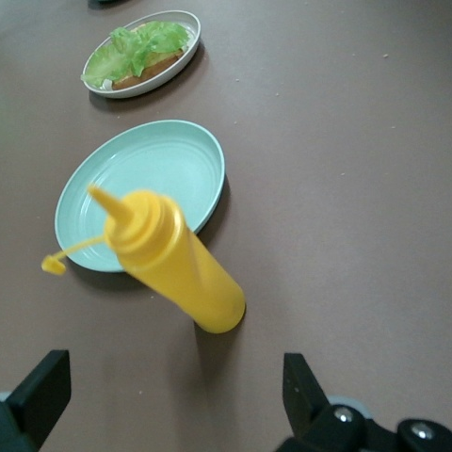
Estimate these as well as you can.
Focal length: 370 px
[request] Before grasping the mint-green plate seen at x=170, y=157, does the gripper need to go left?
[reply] yes
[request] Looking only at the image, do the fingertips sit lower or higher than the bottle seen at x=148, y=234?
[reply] lower
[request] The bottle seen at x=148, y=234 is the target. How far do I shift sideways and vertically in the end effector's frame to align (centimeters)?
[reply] 1.6 centimeters to the left; 5.4 centimeters up
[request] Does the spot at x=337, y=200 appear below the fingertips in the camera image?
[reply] no
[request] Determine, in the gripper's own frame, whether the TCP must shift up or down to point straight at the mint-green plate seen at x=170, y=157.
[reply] up
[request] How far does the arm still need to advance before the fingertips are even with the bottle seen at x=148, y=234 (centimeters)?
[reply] 2.0 centimeters
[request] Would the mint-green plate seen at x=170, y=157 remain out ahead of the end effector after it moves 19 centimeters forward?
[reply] yes
